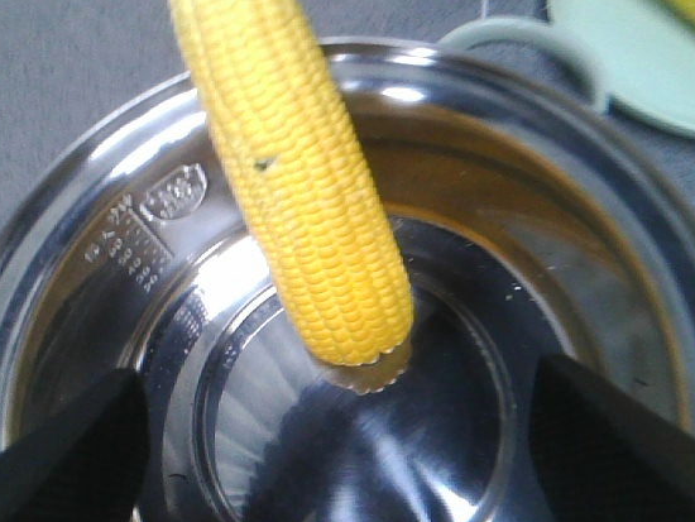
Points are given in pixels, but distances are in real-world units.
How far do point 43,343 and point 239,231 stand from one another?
0.316ft

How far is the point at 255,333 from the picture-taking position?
280 millimetres

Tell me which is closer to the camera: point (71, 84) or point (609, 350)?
point (609, 350)

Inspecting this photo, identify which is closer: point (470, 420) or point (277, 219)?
point (277, 219)

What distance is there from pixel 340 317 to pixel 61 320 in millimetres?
96

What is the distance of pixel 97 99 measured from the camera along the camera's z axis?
396mm

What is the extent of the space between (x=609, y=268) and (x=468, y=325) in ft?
0.259

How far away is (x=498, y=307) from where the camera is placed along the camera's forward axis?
27.1cm

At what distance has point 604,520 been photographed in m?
0.092

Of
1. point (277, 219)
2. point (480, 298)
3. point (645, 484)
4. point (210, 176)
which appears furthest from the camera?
point (480, 298)

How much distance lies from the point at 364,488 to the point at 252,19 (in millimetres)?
179

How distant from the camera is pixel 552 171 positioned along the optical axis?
20.9 centimetres

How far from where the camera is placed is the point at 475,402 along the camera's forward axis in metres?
0.261

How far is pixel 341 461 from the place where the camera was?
10.11 inches

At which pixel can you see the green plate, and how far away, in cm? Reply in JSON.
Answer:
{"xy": [631, 84], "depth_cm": 35.6}

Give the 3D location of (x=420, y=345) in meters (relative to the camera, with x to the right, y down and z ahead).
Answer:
(0.031, 0.037, 0.273)

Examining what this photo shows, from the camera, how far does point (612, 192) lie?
0.197m

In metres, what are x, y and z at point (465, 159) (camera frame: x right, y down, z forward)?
(0.045, -0.038, 0.236)
